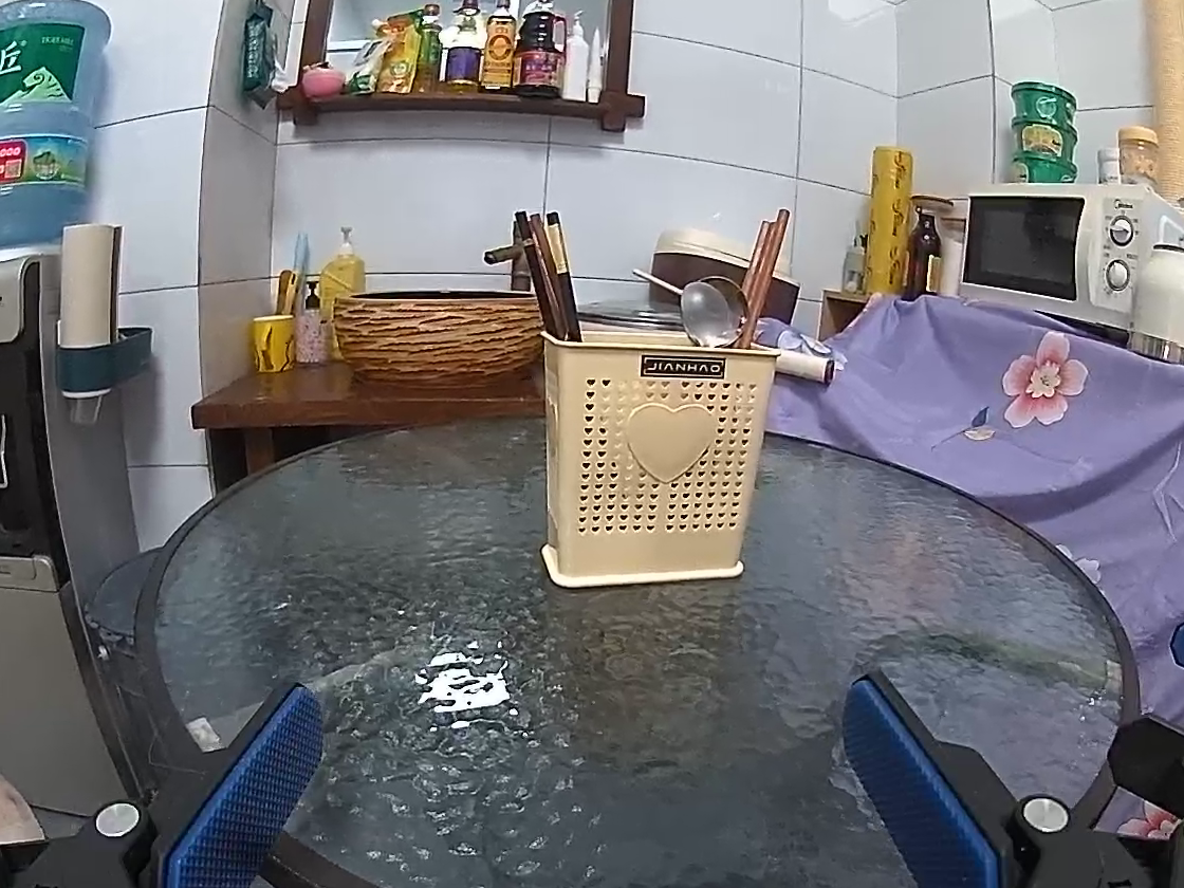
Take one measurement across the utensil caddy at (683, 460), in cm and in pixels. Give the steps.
Physical size: about 13.8 cm
Edge pixels: (546, 459), (758, 461)
Apparent size = sqrt((758 - 546)^2 + (461 - 459)^2) = 212 px
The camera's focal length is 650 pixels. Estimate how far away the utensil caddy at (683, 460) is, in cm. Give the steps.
Depth = focal length * physical size / apparent size = 650 * 13.8 / 212 = 42.3 cm
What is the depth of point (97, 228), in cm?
62.3
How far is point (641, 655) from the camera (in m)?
0.354
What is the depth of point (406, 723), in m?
0.285
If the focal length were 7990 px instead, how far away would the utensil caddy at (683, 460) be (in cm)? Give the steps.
Depth = focal length * physical size / apparent size = 7990 * 13.8 / 212 = 520.1 cm
